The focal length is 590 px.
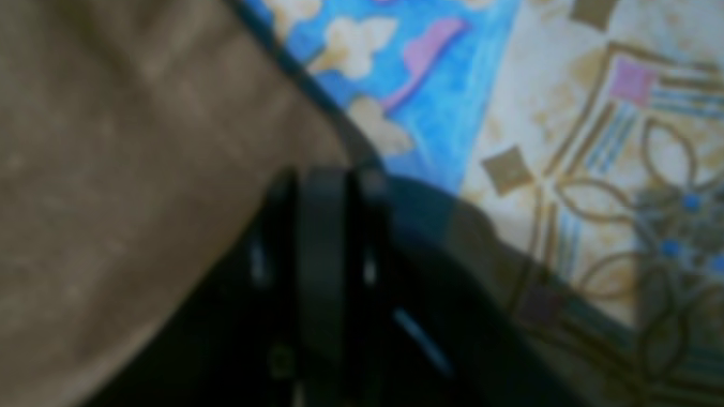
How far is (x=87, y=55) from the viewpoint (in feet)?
0.396

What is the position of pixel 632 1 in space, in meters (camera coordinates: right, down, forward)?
(0.051, -0.038, 0.116)

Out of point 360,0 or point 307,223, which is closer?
point 307,223

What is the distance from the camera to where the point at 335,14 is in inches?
4.92

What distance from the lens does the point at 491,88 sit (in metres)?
0.119

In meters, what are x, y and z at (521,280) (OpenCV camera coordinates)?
(0.031, 0.015, 0.115)

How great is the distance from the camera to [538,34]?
0.119m

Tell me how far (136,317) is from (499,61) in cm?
8.8

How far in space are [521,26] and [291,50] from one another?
0.151 feet

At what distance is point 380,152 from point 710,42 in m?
0.064

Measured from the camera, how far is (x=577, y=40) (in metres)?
0.117

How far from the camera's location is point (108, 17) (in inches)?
4.91

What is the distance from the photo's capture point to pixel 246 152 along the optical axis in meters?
0.113

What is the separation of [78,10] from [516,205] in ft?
0.330

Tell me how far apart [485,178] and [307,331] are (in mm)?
50

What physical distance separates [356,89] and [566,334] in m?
0.064

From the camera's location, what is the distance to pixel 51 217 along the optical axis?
0.117 meters

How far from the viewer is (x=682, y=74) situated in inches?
4.49

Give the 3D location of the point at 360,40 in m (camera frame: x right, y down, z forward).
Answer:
(-0.001, -0.033, 0.124)
